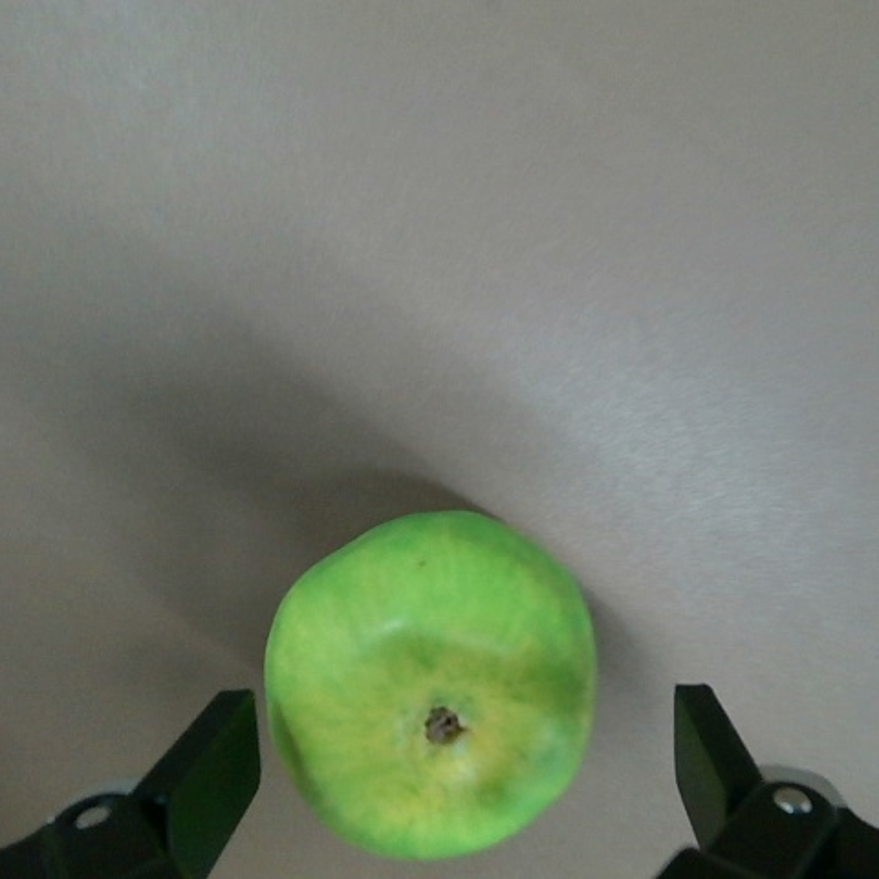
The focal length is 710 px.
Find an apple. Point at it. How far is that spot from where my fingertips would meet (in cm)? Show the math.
Where the fingertips would meet: at (466, 700), depth ≈ 16.4 cm
Apple: at (429, 654), depth ≈ 13.3 cm
Forward = object depth − fingertip depth = 13.3 − 16.4 = -3.1 cm
Right of the fingertips ≈ -0.5 cm
Down from the fingertips ≈ -2.0 cm
Distance = √(forward² + right² + down²) = √((-3.1)² + (-0.5)² + (-2.0)²) = 3.7 cm
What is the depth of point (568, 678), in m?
0.143
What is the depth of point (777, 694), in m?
0.209
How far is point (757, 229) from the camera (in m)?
0.208
